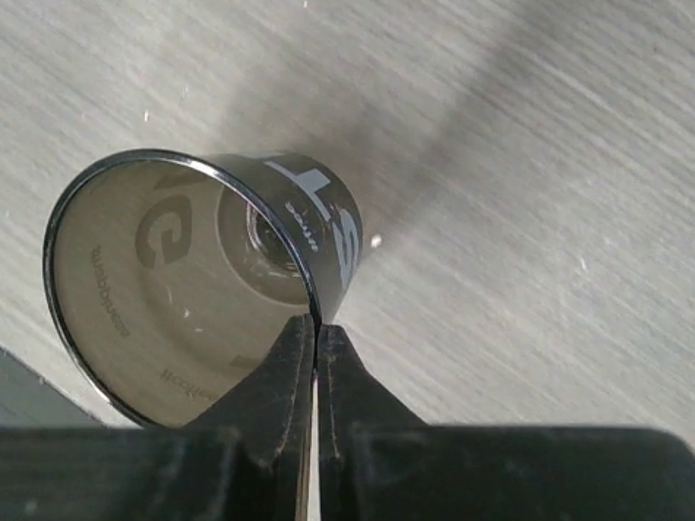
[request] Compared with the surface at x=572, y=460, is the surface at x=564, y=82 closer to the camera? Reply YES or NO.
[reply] NO
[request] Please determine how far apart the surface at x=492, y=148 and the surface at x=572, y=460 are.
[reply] 19.7 centimeters
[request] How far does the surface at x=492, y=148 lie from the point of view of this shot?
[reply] 21.8 centimeters
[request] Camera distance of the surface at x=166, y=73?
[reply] 24.0 centimeters
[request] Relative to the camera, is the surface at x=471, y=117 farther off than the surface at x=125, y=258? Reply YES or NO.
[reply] YES
